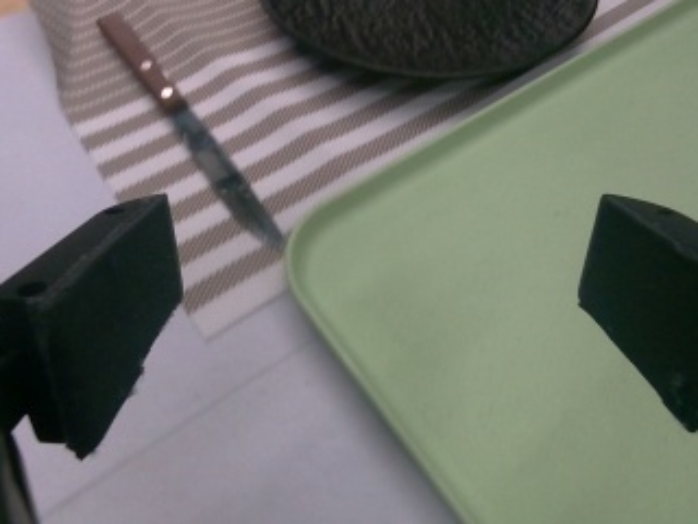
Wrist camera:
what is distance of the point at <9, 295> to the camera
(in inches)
2.4 inches
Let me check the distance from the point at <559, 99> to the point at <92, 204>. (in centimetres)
24.3 centimetres
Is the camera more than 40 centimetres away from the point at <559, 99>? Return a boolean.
False
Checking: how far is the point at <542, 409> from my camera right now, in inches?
7.0 inches
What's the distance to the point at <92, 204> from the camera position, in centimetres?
22.5 centimetres
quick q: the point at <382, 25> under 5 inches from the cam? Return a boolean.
False
